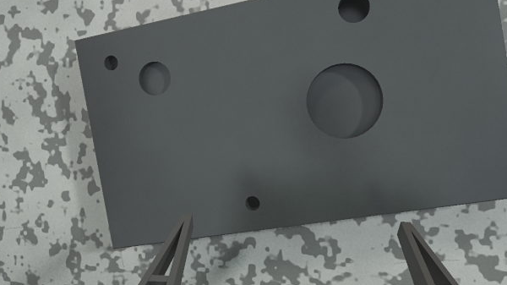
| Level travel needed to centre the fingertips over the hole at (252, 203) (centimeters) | 1.8 |
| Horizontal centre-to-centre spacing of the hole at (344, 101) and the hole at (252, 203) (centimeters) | 5.0 |
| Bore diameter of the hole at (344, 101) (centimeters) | 2.7 |
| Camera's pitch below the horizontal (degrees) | 79 |
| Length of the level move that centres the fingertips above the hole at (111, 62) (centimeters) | 8.9 |
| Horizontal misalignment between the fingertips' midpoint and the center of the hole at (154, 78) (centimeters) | 7.1 |
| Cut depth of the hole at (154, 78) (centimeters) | 0.3 |
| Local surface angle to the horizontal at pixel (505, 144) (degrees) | 0 |
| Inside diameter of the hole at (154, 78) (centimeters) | 1.3 |
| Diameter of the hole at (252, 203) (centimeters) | 0.5 |
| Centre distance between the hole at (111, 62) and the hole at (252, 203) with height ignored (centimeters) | 7.7 |
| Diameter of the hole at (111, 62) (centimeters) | 0.6 |
